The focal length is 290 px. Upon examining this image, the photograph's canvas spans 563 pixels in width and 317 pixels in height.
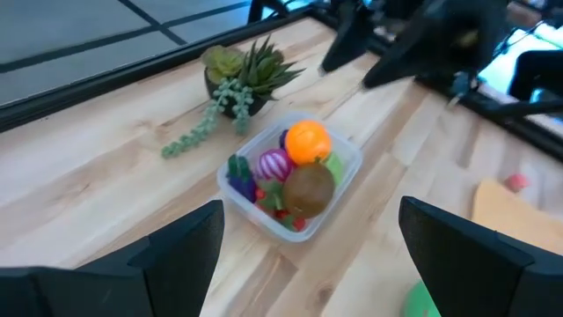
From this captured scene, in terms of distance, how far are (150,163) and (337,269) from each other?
0.844ft

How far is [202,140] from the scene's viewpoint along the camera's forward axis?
395mm

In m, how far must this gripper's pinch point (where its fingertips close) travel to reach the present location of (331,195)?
0.190

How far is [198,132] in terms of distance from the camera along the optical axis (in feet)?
1.267

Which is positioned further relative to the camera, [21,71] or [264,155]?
[21,71]

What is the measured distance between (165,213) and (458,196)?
0.431 m

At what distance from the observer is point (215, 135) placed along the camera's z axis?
0.407 metres

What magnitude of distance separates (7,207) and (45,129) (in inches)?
4.27

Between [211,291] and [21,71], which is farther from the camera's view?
[21,71]

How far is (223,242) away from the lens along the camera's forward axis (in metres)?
0.311

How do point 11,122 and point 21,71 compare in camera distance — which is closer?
point 11,122

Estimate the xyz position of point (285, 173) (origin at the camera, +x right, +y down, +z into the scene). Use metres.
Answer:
(0.001, 0.014, 0.333)

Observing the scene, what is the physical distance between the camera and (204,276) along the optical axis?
0.088m

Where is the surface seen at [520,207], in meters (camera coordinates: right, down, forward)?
(0.371, 0.072, 0.443)

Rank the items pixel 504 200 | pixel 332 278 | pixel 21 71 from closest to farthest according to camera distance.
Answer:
pixel 332 278 < pixel 504 200 < pixel 21 71

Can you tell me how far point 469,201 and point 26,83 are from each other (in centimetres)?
193.8

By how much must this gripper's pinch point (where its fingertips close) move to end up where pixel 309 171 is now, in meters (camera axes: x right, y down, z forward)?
(0.016, -0.009, 0.188)

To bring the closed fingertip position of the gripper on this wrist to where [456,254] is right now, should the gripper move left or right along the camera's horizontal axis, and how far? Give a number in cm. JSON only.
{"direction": "right", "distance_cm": 3.6}

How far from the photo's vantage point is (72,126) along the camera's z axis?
35.7cm

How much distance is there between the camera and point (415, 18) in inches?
9.66

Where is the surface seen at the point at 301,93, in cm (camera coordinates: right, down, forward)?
(3.1, -12.3, 52.0)

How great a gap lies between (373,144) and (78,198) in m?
0.416

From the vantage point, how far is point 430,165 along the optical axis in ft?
1.577

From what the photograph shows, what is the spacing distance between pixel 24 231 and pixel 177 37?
2.058 meters

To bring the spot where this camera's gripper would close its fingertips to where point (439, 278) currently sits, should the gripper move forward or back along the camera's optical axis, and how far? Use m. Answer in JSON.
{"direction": "back", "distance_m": 0.026}

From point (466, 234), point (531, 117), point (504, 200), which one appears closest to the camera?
point (466, 234)

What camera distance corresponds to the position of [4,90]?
4.512 feet
